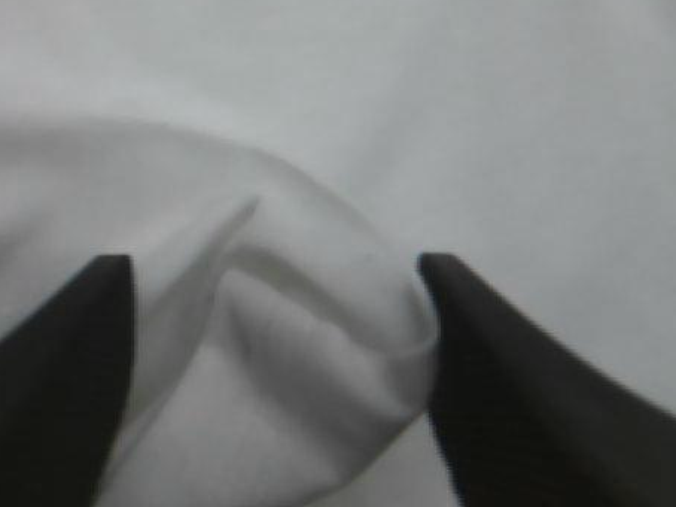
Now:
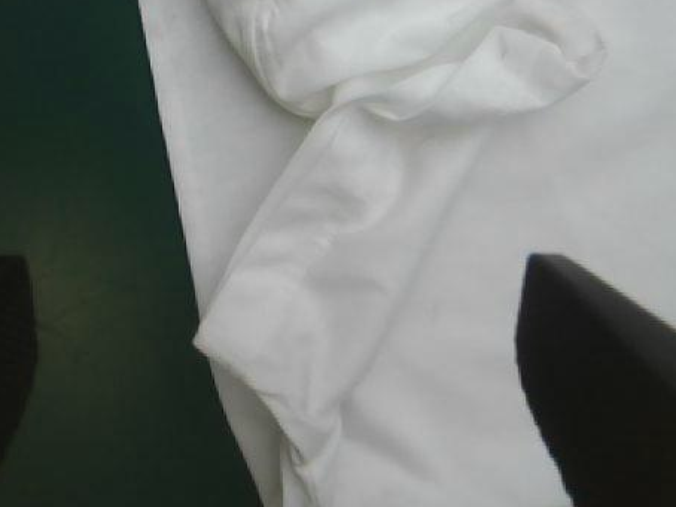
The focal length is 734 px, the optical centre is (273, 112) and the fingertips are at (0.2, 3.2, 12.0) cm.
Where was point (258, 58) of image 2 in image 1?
out of view
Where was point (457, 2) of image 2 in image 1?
[144, 237]
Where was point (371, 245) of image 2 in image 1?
out of view
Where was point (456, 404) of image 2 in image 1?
out of view
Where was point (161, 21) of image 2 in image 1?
out of view
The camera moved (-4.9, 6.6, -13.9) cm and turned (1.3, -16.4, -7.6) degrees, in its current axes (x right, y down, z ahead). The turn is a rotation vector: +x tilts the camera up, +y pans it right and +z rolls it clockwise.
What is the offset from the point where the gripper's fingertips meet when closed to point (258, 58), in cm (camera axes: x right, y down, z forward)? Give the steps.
In image 1: out of view, so can't triangulate
Depth ≈ 25.4 cm
Right of the camera = (x − centre x) × depth / focal length = (258 − 273) × 25.4 / 734 = -0.5 cm
Down from the camera = (y − centre y) × depth / focal length = (58 − 112) × 25.4 / 734 = -1.9 cm
Offset = (right, down, depth) − fingertips = (-0.5, -1.9, 25.4) − (0.2, 3.2, 12.0) = (-0.7, -5.1, 13.4) cm
Would closing now pinch that exact spot? no
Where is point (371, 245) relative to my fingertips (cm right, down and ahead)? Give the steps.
In image 1: out of view, so can't triangulate
Depth ≈ 25.2 cm
Right of the camera = (x − centre x) × depth / focal length = (371 − 273) × 25.2 / 734 = 3.4 cm
Down from the camera = (y − centre y) × depth / focal length = (245 − 112) × 25.2 / 734 = 4.6 cm
Offset = (right, down, depth) − fingertips = (3.4, 4.6, 25.2) − (0.2, 3.2, 12.0) = (3.2, 1.4, 13.2) cm
Would closing now pinch that exact spot? no
